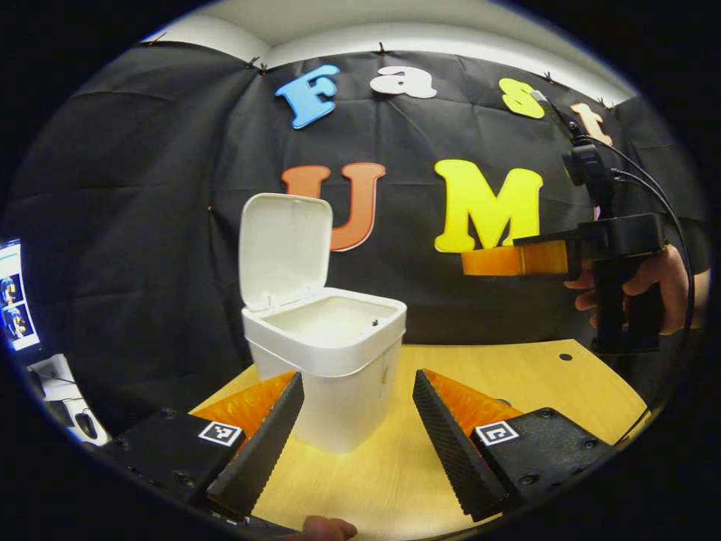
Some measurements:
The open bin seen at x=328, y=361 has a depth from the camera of 22 cm.
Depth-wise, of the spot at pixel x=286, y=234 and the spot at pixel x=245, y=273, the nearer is the spot at pixel x=245, y=273.
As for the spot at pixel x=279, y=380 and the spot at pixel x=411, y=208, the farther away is the spot at pixel x=411, y=208.
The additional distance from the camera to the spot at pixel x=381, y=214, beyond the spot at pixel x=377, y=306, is 24 cm.
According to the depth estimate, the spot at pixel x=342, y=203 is 65 cm from the camera.
